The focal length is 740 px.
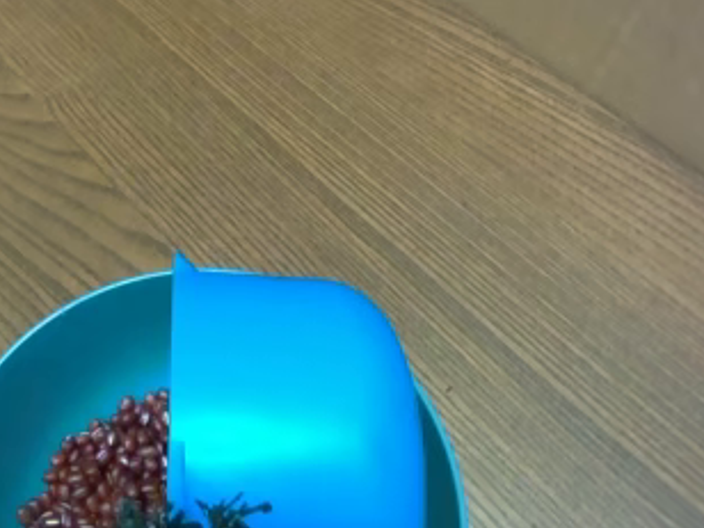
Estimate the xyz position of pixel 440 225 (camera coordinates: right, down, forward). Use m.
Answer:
(0.044, -0.020, 0.410)

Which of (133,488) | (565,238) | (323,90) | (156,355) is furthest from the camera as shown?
(323,90)

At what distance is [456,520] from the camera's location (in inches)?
8.96

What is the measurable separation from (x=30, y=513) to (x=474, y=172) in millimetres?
290

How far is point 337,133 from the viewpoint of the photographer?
43.5 cm

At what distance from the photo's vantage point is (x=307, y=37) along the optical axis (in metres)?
0.47

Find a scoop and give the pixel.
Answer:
[291,424]

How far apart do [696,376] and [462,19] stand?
0.827ft

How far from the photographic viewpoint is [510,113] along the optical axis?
0.46 metres

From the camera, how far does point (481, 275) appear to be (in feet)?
1.30

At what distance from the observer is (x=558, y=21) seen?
1.498 ft

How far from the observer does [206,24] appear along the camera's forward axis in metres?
0.47

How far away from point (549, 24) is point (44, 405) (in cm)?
35.7

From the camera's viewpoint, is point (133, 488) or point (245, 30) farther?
point (245, 30)

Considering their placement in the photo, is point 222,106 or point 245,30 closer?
point 222,106

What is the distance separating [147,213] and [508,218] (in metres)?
0.19

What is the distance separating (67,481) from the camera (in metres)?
0.27

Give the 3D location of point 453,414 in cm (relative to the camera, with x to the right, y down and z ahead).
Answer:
(4.5, 7.0, 35.5)
